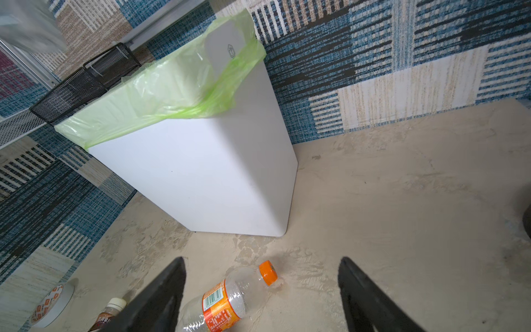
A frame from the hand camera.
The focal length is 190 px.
Quick one: in the image, is the orange-capped bottle at pixel (227, 299) down or up from the white bin at pixel (201, 178)? -> down
State whether the fingertips appear to the right or left of the orange-capped bottle at pixel (227, 299) in the image. -> right
Is it true that advancing the gripper 5 cm would make its fingertips undershoot the orange-capped bottle at pixel (227, 299)? True or false? -> True
would moving the white bin at pixel (201, 178) left put more distance between it and the gripper? True or false? -> True
